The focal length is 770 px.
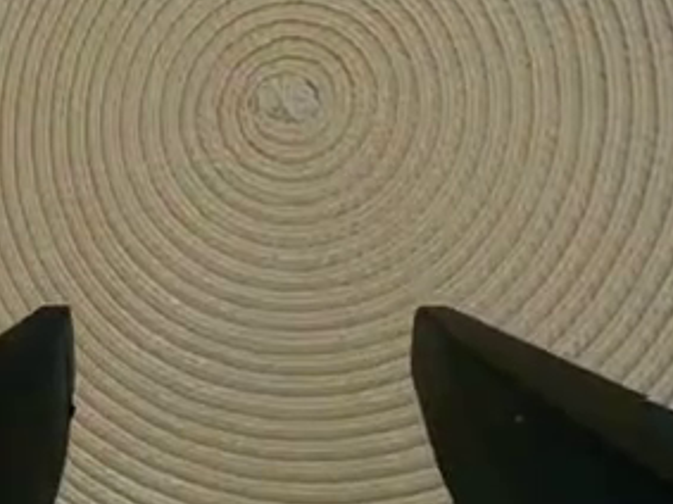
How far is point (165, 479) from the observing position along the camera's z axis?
0.663ft

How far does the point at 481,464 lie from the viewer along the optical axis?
0.315 feet

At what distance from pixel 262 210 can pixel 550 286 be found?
7.2 centimetres

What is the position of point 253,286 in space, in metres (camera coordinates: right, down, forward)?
(-0.022, 0.009, 0.205)

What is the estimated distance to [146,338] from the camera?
20.5 centimetres

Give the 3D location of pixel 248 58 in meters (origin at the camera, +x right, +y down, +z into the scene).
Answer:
(-0.024, -0.053, 0.209)

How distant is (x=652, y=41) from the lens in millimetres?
203

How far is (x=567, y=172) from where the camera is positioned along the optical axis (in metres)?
0.203

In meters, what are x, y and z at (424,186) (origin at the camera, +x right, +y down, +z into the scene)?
(0.021, -0.017, 0.204)

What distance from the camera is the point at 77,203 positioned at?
0.684 ft

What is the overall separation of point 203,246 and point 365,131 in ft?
0.170

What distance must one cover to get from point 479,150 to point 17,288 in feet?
0.424

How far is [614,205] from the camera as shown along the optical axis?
0.201m

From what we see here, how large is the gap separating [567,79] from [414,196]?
4.6 cm

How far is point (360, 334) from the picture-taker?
20.2 centimetres

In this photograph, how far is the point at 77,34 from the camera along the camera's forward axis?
0.213m

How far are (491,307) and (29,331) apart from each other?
0.434 feet

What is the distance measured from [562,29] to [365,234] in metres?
0.070
